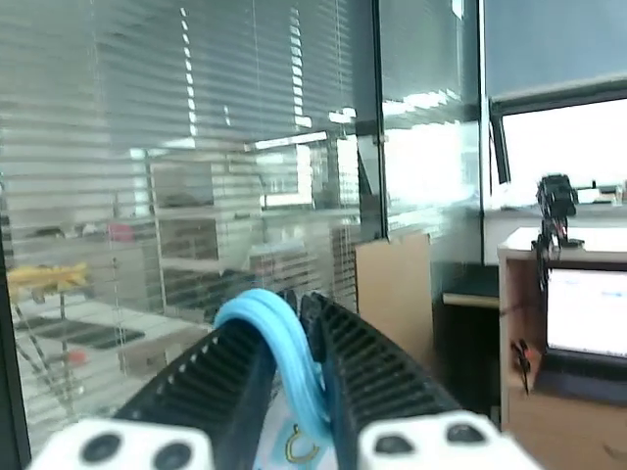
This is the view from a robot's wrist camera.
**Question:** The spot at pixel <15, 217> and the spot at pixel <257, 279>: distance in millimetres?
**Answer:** 482 mm.

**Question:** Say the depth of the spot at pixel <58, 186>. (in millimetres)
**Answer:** 660 mm.

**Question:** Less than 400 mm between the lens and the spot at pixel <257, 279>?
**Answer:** Nope.

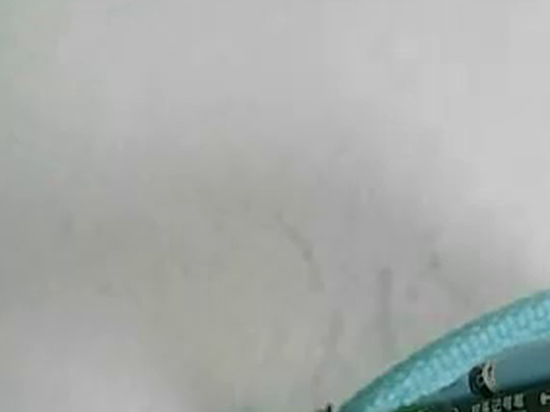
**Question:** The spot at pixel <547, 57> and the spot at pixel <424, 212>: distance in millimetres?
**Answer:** 94 mm.

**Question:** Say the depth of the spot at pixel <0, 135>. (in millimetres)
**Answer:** 403 mm.

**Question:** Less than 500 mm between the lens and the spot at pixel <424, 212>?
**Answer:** Yep.

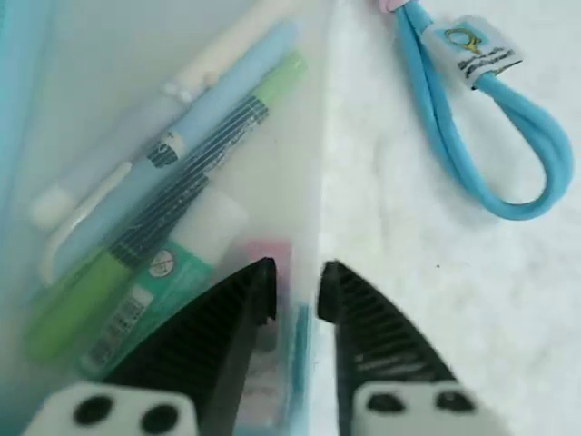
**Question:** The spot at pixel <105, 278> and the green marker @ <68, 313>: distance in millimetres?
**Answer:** 17 mm.

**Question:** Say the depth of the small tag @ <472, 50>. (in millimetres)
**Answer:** 158 mm.

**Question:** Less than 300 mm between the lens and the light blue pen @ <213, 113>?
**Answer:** Yep.

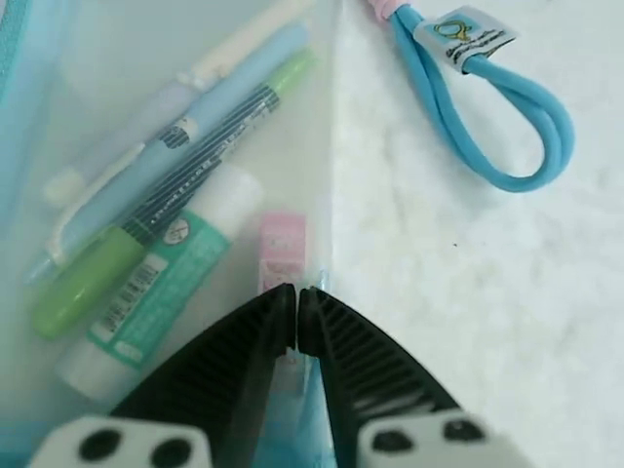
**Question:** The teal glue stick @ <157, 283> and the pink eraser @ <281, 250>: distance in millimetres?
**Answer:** 43 mm.

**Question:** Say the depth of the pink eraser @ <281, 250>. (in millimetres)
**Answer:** 160 mm.

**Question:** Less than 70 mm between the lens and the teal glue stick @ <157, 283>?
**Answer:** Nope.

